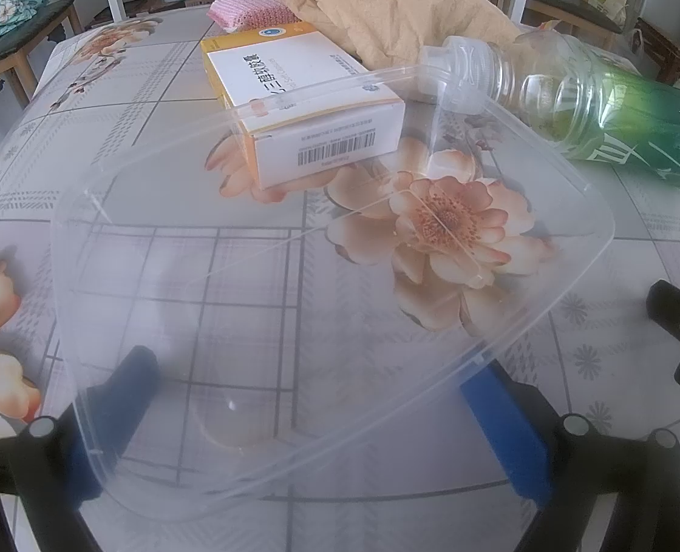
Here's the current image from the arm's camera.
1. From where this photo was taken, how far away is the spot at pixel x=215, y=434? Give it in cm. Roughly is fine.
Around 10 cm.
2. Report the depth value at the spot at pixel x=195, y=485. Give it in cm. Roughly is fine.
The spot at pixel x=195, y=485 sits about 9 cm away.
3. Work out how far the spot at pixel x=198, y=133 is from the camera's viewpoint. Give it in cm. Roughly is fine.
Its depth is about 18 cm.
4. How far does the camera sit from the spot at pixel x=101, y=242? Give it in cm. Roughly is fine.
It's roughly 14 cm from the lens.
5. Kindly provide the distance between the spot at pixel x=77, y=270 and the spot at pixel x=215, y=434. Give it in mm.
About 90 mm.
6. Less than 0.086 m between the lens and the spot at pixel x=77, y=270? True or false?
False
